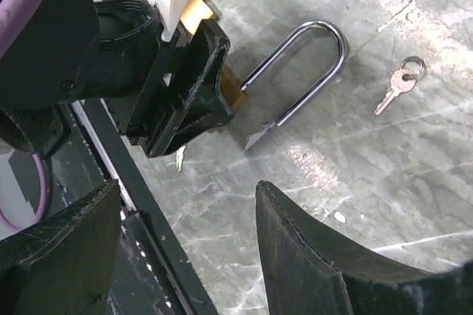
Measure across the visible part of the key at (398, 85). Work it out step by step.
Real size ≈ 3.1 cm
Endpoints: (376, 108), (412, 72)
Size in the image = sqrt((412 - 376)^2 + (108 - 72)^2) = 51 px
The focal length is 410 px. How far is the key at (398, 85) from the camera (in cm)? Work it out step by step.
Depth = focal length * real size / size in the image = 410 * 3.1 / 51 = 24.9 cm
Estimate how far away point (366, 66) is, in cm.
28.2
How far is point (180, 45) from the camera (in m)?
0.233
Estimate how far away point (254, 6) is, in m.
0.333
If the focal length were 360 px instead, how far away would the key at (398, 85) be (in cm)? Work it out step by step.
Depth = focal length * real size / size in the image = 360 * 3.1 / 51 = 21.9 cm
